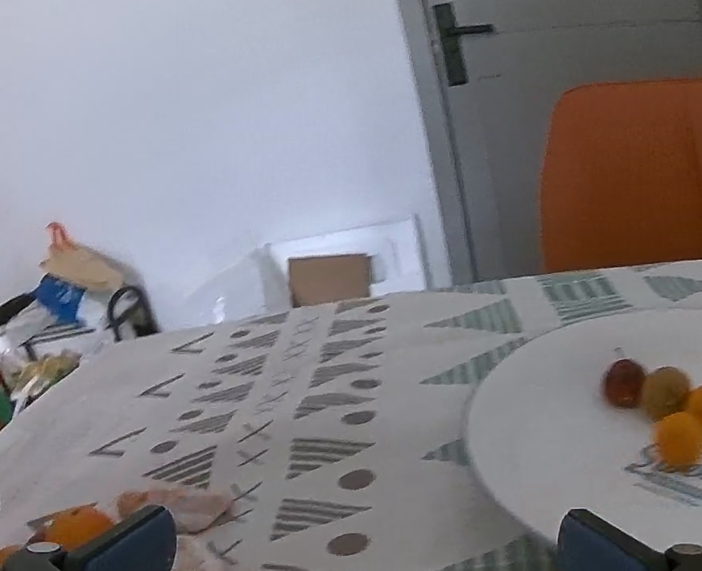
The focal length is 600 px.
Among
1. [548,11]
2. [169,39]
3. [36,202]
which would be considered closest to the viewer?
[548,11]

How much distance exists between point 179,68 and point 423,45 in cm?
73.7

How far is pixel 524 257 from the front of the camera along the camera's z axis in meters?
1.722

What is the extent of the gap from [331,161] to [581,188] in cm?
114.5

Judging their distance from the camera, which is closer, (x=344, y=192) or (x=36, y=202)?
(x=344, y=192)

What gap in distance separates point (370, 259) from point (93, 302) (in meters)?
0.878

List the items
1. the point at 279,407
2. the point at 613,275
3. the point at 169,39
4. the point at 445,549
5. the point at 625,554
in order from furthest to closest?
the point at 169,39, the point at 613,275, the point at 279,407, the point at 445,549, the point at 625,554

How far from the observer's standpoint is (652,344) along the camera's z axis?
307 mm

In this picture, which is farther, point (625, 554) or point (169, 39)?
point (169, 39)

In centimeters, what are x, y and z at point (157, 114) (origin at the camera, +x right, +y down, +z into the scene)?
(-61.0, -55.6, 180.0)

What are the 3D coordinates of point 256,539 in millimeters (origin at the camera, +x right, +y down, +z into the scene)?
(-47, 122, 272)

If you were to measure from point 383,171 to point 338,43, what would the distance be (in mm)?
399

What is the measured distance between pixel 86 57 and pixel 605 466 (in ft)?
6.582

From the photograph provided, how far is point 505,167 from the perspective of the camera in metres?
1.656

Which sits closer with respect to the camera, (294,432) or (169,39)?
(294,432)

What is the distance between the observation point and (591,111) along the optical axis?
71.1 cm

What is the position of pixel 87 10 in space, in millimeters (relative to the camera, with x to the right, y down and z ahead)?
(-865, -938, 1718)

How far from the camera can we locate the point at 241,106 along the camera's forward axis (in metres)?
1.747

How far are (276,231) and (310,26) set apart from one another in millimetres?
637

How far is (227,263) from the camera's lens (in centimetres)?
191.1

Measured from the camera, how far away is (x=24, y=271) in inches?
81.35

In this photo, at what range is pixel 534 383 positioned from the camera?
299 millimetres

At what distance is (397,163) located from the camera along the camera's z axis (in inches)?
67.69
